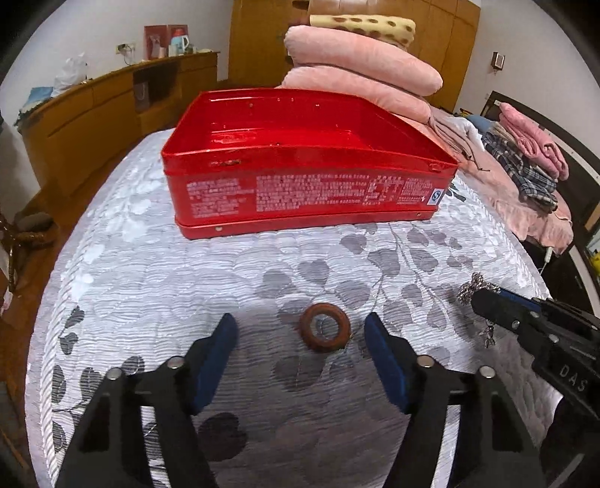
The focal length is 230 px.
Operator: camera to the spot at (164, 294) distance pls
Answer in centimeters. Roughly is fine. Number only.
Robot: 13
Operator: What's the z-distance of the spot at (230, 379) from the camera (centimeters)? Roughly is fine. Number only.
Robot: 10
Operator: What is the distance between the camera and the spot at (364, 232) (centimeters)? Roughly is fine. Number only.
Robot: 18
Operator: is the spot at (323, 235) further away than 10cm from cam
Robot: Yes.
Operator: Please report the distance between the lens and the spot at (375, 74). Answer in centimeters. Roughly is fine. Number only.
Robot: 64
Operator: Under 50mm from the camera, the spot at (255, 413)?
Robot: No.
